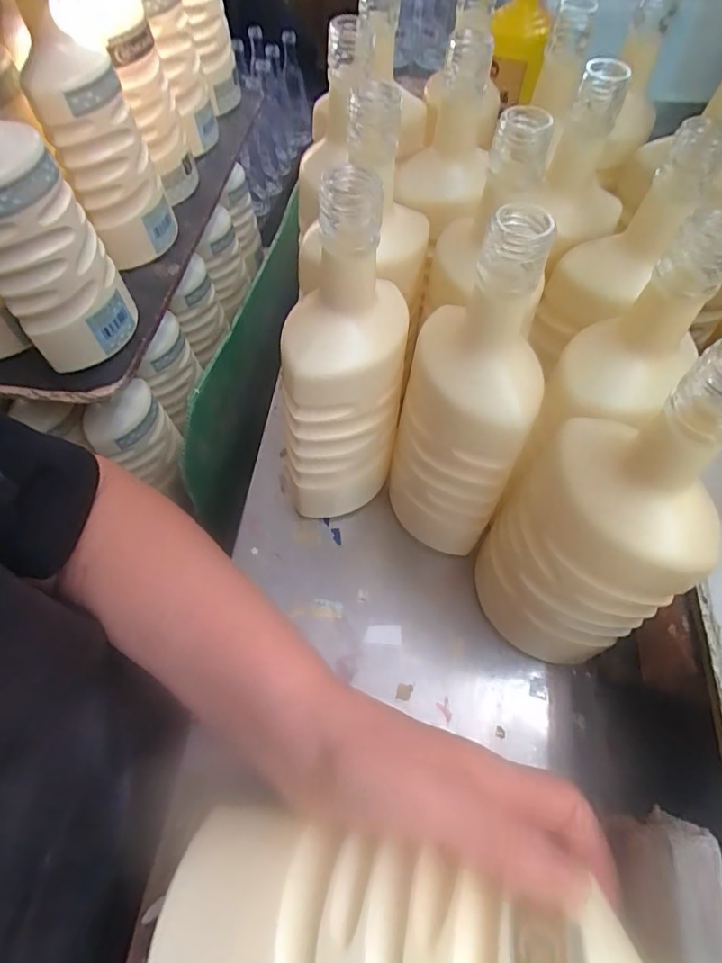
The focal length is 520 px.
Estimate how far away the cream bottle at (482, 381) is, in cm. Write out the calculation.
Opposite edges: (516, 204), (439, 552)
Physical size: about 23.2 cm
Apparent size = sqrt((516 - 439)^2 + (552 - 204)^2) = 356 px
Distance = focal length * physical size / apparent size = 520 * 23.2 / 356 = 33.9 cm
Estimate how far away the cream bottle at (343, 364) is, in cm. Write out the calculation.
Opposite edges: (365, 168), (323, 520)
Physical size: about 23.4 cm
Apparent size = sqrt((365 - 323)^2 + (520 - 168)^2) = 354 px
Distance = focal length * physical size / apparent size = 520 * 23.4 / 354 = 34.4 cm
